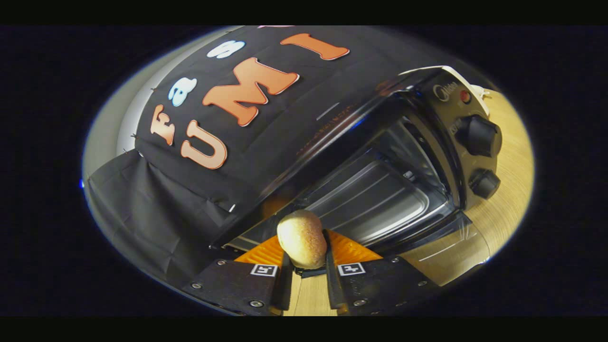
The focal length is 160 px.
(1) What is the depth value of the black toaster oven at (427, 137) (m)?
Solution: 0.099 metres
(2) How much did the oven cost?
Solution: Can't tell from a photo.
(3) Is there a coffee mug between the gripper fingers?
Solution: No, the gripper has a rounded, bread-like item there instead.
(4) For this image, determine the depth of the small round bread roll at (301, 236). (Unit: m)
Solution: 0.103 metres
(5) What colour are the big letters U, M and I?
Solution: They're orange.
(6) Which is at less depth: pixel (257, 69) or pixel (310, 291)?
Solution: pixel (310, 291)
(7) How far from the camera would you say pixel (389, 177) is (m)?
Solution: 0.222 metres
